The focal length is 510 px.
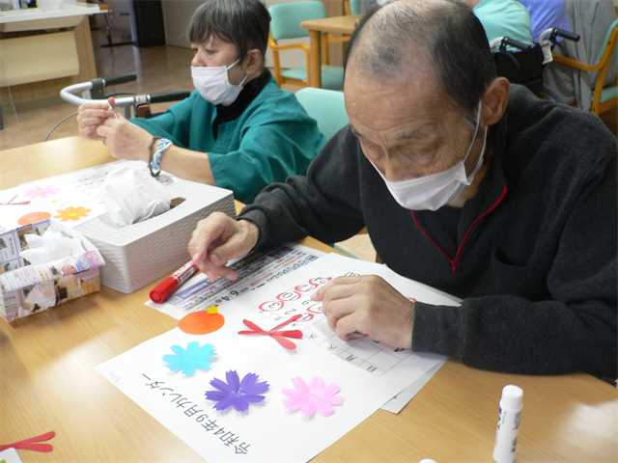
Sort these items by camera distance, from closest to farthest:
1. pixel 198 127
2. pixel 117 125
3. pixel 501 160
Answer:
1. pixel 501 160
2. pixel 117 125
3. pixel 198 127

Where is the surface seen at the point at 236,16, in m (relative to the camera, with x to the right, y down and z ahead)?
(-0.23, -0.67, 1.59)

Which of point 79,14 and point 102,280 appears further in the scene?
point 79,14

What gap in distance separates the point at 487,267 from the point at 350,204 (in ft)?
1.16

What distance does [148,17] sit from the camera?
893 cm

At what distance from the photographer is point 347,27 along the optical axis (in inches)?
145

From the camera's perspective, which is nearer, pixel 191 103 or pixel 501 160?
pixel 501 160

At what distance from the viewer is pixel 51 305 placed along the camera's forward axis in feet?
3.00

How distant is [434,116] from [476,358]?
1.18 ft

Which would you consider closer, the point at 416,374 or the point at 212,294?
the point at 416,374

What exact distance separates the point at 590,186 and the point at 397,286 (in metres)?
0.36

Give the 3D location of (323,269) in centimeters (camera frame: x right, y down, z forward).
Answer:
(3, 8, 102)

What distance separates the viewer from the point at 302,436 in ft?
2.11

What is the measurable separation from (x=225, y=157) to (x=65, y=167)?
20.5 inches

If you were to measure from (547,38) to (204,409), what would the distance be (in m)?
3.58

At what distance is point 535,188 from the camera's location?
882mm

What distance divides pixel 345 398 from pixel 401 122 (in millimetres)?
405

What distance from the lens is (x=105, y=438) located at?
2.15 feet

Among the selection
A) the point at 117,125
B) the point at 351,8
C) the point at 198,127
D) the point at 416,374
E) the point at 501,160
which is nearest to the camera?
the point at 416,374

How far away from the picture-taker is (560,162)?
0.84m

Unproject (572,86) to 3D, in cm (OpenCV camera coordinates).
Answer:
(189, -104, 365)

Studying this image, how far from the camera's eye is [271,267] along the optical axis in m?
1.05

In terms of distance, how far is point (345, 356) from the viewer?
0.78 metres
